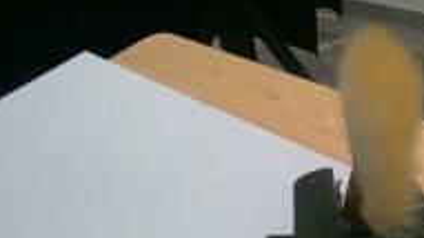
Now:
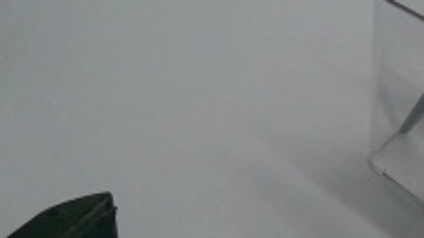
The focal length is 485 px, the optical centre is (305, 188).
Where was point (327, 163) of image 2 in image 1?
out of view
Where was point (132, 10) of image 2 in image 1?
out of view
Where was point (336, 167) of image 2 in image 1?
out of view
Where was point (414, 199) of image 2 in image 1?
out of view
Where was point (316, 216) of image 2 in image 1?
out of view
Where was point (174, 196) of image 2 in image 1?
out of view
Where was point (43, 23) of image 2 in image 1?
out of view
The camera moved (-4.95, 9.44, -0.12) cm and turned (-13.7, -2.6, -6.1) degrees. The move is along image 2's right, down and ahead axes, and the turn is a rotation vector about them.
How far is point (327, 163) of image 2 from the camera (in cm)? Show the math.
Same point in image 1: out of view, so can't triangulate
Depth by eye: about 24.8 cm
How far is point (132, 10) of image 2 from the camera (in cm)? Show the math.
Same point in image 1: out of view, so can't triangulate
Depth by eye: about 32.6 cm
